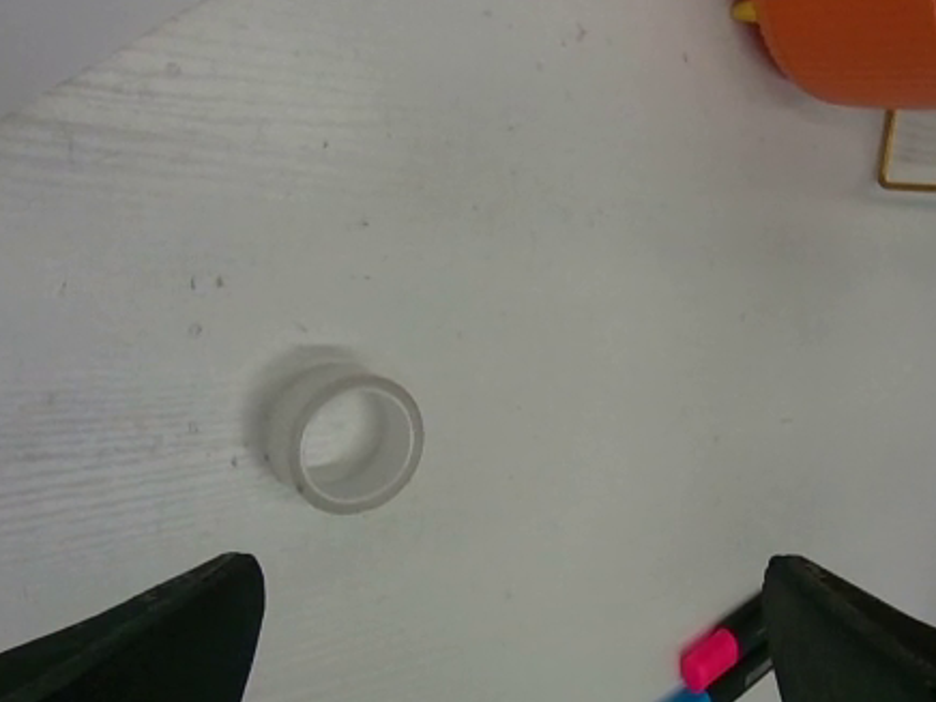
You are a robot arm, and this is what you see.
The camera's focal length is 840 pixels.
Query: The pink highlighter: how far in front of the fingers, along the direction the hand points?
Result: 15.9cm
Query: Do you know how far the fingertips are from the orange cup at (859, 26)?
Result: 28.2cm
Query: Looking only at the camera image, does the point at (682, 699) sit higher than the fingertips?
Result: no
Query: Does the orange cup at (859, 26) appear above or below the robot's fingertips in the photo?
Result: above
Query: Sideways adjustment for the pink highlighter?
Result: right by 12.3cm
